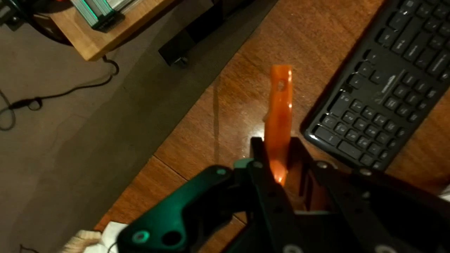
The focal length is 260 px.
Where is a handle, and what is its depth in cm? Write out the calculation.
Location: (279, 105)
Opposite edges: (264, 123), (291, 125)
Size in the image = sqrt((291 - 264)^2 + (125 - 123)^2) = 27 px
Physical size ≈ 1.5 cm
Depth = focal length * physical size / size in the image = 260 * 1.5 / 27 = 14.4 cm
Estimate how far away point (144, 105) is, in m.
1.131
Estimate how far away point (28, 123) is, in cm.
115.7
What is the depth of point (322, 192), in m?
0.106
